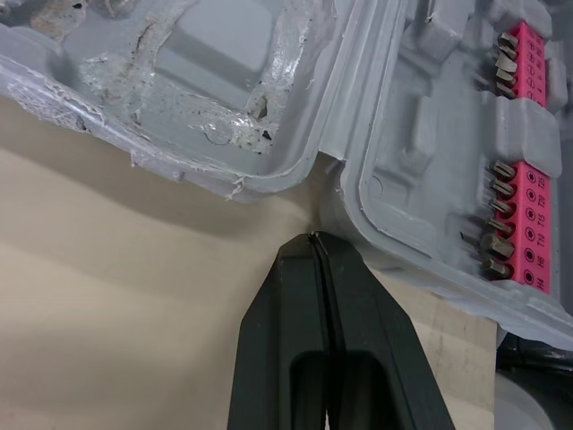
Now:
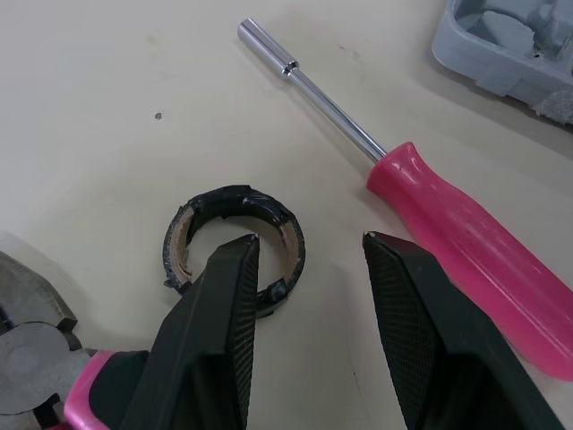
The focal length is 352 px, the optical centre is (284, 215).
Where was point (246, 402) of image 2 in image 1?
on the gripper
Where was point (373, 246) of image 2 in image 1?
on the gripper
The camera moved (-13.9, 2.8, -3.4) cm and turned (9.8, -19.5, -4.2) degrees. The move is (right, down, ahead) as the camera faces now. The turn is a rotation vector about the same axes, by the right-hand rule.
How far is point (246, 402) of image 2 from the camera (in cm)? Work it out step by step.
Match in image 1: it moves with the camera, so can't triangulate
Depth ≈ 7.3 cm
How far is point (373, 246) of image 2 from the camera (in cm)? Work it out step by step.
Match in image 1: it moves with the camera, so can't triangulate
Depth ≈ 9.1 cm
